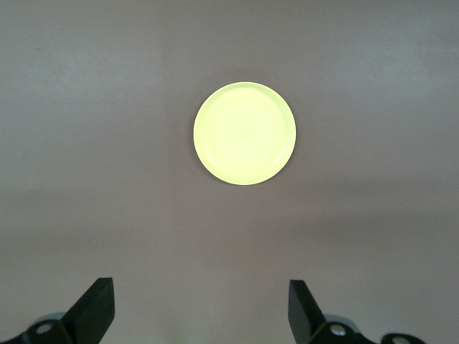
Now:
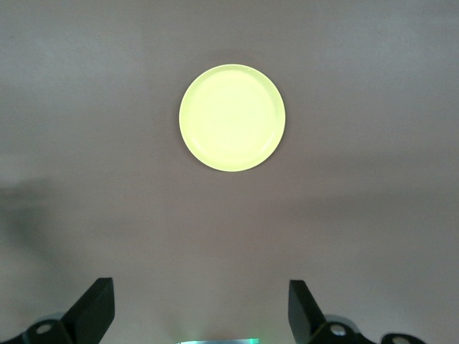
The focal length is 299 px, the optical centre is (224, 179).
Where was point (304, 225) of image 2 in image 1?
[311, 241]
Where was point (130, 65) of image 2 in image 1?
[148, 79]
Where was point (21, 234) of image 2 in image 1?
[29, 240]
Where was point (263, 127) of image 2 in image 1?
[274, 143]
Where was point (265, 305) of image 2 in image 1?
[269, 321]
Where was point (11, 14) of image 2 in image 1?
[40, 28]
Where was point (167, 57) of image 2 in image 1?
[185, 73]
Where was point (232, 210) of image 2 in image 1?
[240, 223]
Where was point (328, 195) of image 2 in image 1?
[335, 212]
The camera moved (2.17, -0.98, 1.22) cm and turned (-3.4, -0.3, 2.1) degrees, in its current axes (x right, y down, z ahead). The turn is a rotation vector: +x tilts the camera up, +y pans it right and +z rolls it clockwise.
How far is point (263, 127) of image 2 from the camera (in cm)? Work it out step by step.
Match in image 1: (274, 143)
Lens distortion: small
Corrected for the turn = (274, 143) rotated by (3.4, 0.3, -2.1) degrees = (274, 123)
Disparity in x = 274 - 263 = 11 px
Pixels from centre = 274 - 224 = 50 px
Depth = (focal length · move right - pixels from centre · move ahead) / disparity = (299 · 2.17 - 50 · 1.22) / 11 = (648.83 - 61) / 11 = 587.83 / 11 = 53.4 cm
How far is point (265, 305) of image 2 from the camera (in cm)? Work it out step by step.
Match in image 1: (269, 321)
Lens distortion: small
Corrected for the turn = (269, 321) rotated by (3.4, 0.3, -2.1) degrees = (274, 298)
Disparity in x = 274 - 265 = 9 px, too small to triangulate
Estimated depth ≈ 63.2 cm
